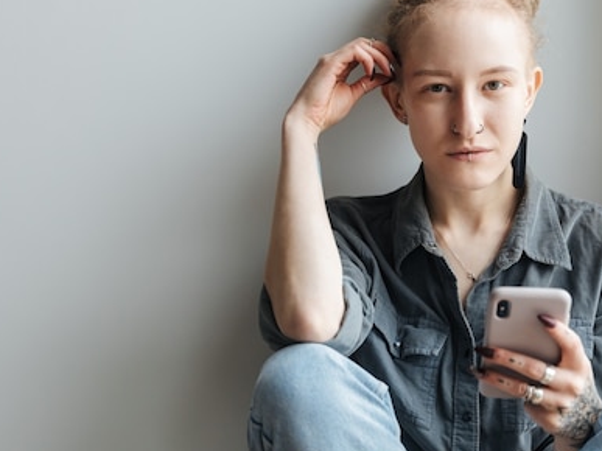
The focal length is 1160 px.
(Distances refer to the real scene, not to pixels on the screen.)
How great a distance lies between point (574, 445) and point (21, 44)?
0.91m

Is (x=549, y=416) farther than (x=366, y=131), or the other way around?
(x=366, y=131)

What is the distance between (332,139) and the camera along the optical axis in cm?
157

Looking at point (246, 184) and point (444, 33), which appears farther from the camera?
point (246, 184)

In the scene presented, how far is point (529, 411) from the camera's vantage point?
4.02 ft

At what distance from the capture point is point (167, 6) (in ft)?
5.18

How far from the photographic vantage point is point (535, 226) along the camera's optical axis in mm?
1412

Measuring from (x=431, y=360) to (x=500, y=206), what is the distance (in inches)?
8.3

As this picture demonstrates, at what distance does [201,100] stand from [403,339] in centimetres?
44

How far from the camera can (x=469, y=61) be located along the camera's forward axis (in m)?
1.31

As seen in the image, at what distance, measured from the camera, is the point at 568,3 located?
59.6 inches

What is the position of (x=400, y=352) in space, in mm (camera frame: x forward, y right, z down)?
(1413, 122, 155)

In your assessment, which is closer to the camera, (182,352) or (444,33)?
(444,33)

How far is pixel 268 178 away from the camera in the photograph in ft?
5.23

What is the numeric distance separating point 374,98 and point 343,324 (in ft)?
1.22

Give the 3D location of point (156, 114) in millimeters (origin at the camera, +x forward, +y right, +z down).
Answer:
(1594, -200, -154)

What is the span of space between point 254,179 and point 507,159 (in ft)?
1.28

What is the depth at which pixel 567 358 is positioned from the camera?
120cm

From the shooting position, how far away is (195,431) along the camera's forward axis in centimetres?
164

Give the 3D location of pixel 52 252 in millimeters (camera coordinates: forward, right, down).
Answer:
(1629, -352, 38)

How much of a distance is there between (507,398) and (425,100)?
1.17 feet
